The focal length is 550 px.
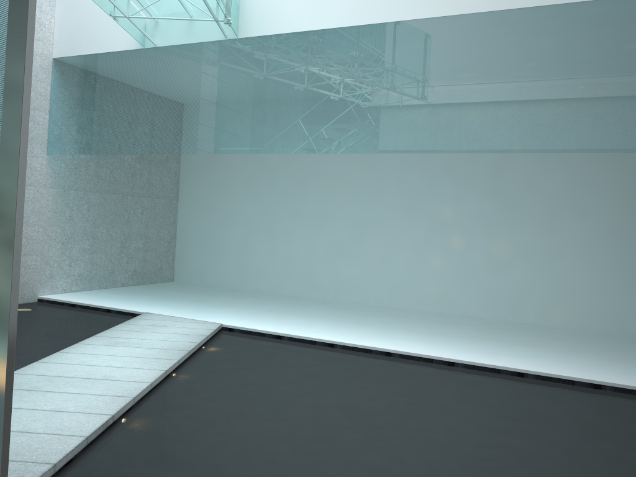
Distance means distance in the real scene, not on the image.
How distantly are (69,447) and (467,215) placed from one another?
16.8 feet

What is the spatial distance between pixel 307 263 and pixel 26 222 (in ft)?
11.0

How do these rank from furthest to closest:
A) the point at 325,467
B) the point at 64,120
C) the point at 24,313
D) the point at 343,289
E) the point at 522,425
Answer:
the point at 343,289
the point at 64,120
the point at 24,313
the point at 522,425
the point at 325,467

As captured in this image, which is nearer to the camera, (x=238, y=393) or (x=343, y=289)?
(x=238, y=393)

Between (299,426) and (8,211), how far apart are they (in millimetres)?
1729

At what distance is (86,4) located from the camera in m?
5.93

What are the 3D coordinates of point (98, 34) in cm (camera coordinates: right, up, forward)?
(-233, 196, 584)

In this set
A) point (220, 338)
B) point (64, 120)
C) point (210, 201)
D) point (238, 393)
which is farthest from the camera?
point (210, 201)

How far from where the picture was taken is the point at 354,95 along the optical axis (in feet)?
15.1

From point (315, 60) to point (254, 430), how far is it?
3193 millimetres

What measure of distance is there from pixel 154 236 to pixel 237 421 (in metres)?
5.35

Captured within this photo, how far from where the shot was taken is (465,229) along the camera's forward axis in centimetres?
644

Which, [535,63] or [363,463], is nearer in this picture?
[363,463]

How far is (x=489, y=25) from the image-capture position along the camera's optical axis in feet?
13.7

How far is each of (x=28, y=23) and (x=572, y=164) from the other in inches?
221

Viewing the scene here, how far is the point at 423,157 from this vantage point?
6.67 metres

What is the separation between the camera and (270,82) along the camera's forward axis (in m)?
4.95

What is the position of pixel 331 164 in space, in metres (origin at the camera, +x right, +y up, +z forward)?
(0.18, 0.71, 7.17)

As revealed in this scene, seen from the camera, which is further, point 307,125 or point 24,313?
point 24,313

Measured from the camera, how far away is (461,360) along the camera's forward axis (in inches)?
164

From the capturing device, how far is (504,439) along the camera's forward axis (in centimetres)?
276

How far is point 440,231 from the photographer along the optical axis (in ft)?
21.5

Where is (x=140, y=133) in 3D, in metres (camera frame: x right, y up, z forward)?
(-1.80, 0.86, 5.56)
